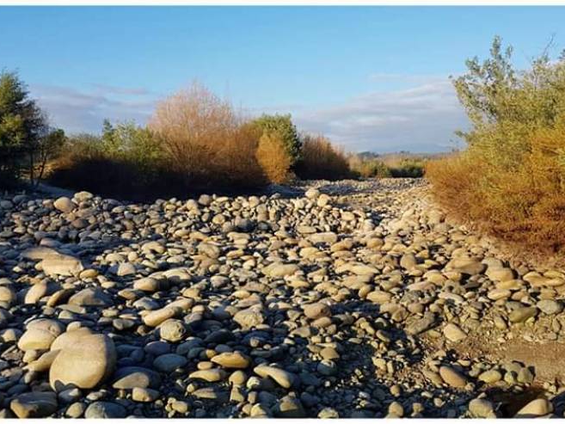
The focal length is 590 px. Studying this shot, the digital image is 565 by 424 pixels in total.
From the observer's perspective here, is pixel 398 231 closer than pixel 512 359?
No

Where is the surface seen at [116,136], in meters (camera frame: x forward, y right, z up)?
(14.97, -4.18, 1.91)

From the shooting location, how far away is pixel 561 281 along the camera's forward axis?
5450 millimetres

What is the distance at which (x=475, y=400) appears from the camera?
3.67 m

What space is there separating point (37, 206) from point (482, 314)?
7685 millimetres

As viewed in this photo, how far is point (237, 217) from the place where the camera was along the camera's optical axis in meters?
9.76

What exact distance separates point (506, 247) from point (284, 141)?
14324 millimetres

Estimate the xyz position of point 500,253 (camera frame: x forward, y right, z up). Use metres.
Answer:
(6.40, 2.39, -0.45)

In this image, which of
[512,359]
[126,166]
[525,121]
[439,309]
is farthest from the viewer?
[126,166]

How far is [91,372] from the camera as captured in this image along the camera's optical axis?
3.71 m

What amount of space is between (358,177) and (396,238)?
15.3 m

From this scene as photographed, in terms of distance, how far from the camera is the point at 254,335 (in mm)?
4619

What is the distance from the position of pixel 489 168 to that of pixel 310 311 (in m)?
3.03

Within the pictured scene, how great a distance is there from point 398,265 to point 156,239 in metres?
3.71

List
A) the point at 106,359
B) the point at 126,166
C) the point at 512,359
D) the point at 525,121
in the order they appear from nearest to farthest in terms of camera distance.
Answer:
the point at 106,359, the point at 512,359, the point at 525,121, the point at 126,166

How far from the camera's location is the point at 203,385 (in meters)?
3.84

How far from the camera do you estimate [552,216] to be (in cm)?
557

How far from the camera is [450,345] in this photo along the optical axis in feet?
15.5

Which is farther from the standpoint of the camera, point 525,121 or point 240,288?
point 525,121

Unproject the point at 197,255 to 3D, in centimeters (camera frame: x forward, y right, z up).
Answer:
(739, -106, -55)

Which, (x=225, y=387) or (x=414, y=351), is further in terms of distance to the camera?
(x=414, y=351)

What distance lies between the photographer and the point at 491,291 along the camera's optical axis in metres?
5.48

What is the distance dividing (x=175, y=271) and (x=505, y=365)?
3.59 metres
